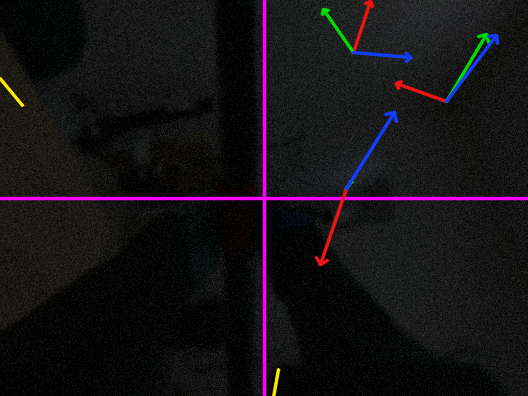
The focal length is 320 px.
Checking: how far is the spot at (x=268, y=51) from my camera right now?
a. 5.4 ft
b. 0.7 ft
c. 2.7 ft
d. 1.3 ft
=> a. 5.4 ft
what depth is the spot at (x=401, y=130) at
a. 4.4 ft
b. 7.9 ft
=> b. 7.9 ft
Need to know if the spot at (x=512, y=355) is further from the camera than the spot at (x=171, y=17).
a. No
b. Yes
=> b. Yes
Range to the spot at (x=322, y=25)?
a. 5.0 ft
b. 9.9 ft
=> a. 5.0 ft
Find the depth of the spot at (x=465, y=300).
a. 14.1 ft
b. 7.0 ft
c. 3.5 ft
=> b. 7.0 ft
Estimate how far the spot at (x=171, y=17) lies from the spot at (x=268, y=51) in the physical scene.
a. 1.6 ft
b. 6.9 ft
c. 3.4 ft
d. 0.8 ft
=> a. 1.6 ft
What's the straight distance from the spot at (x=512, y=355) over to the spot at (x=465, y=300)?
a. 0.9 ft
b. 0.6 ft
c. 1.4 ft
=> c. 1.4 ft
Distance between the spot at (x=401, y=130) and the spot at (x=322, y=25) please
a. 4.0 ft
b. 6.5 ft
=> a. 4.0 ft
